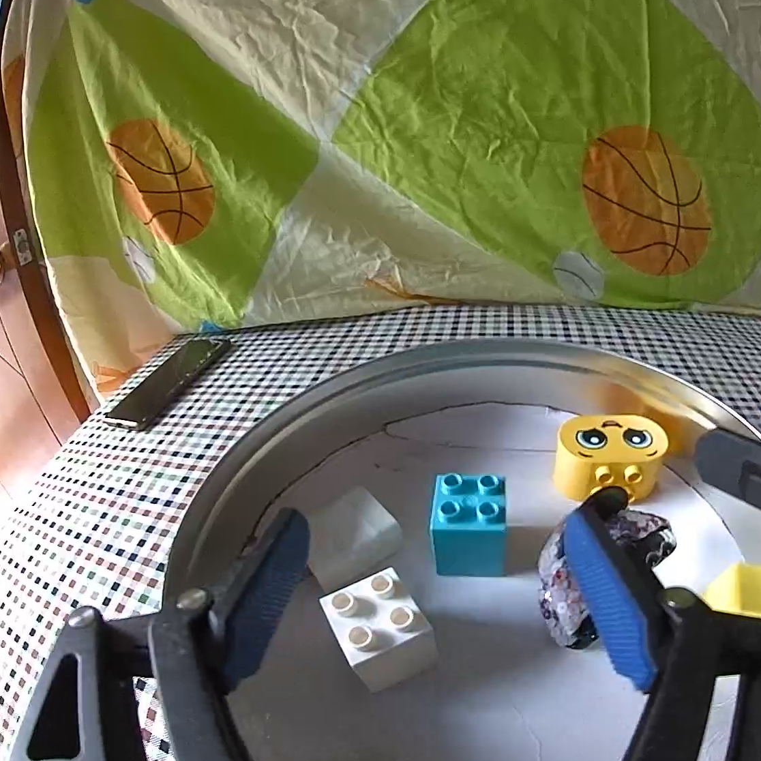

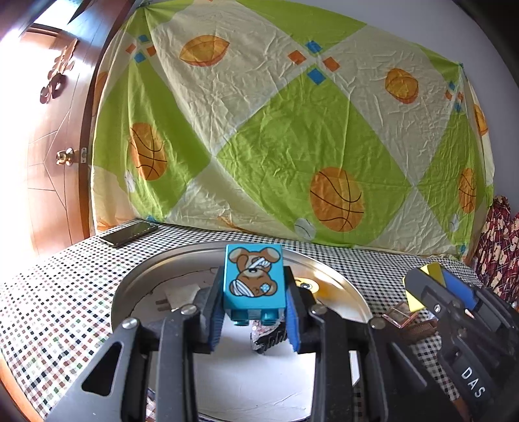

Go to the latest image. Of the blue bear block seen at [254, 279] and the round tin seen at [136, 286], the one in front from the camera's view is the blue bear block.
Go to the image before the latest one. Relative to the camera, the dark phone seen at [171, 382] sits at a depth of 36.3 cm.
